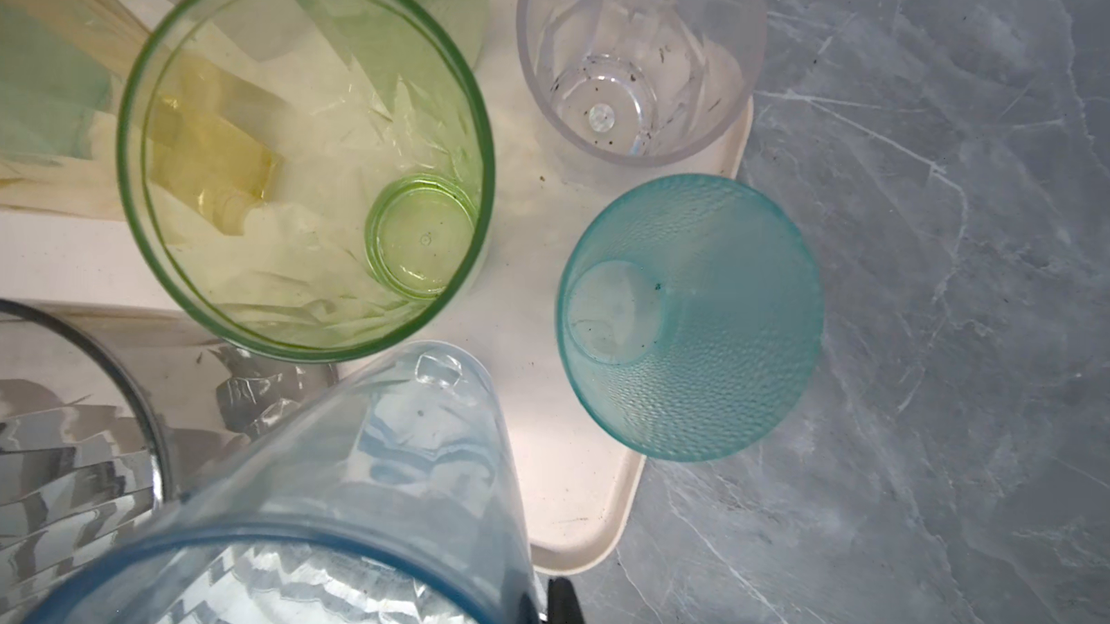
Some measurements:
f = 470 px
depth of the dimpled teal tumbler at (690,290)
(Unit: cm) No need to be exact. 14 centimetres or so.
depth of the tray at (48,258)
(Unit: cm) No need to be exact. 23 centimetres or so.
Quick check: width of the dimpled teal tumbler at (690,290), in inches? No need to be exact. 3 inches or so.
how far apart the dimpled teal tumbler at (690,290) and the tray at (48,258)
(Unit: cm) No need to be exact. Estimated: 31 centimetres.
